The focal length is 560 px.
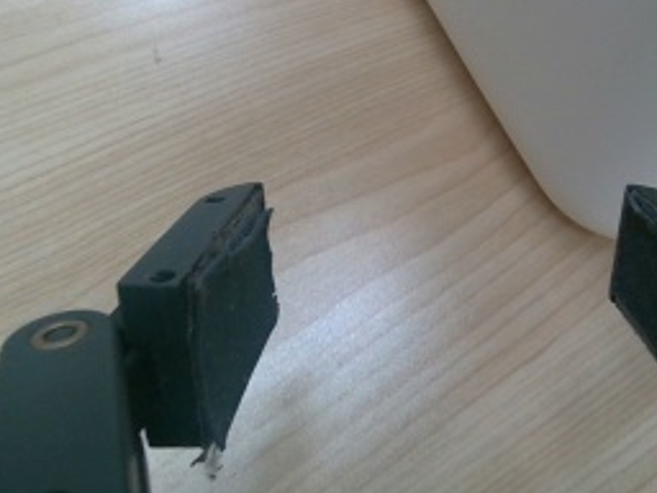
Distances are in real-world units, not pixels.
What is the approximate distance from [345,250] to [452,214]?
0.037m

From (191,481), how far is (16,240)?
84 millimetres

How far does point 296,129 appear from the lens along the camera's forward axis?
19.0cm

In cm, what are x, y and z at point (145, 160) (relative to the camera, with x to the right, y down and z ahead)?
(-5.6, -2.7, 18.2)

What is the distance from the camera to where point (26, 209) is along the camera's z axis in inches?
6.85

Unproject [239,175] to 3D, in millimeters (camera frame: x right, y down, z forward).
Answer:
(-27, -22, 181)

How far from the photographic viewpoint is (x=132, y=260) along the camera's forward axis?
0.550ft

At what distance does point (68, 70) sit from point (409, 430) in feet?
0.525

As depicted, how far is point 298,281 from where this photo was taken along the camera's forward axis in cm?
16.6

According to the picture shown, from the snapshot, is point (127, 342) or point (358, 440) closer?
point (127, 342)

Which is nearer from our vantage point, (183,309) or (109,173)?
(183,309)

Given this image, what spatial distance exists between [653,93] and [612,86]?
0.011 meters

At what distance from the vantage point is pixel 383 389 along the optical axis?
15.2 centimetres

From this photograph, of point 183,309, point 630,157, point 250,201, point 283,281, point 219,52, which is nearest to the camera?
point 183,309

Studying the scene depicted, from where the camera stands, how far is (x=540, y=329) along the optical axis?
0.160m

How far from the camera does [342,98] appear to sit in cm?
19.6

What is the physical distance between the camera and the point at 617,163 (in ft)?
0.462

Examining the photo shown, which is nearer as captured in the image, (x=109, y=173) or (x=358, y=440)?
(x=358, y=440)

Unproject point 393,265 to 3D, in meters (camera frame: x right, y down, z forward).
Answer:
(0.020, 0.006, 0.169)

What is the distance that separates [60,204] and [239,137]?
56 millimetres

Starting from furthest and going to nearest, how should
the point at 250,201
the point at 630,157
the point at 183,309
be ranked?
1. the point at 630,157
2. the point at 250,201
3. the point at 183,309

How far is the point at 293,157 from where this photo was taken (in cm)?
18.5

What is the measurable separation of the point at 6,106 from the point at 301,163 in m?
0.094
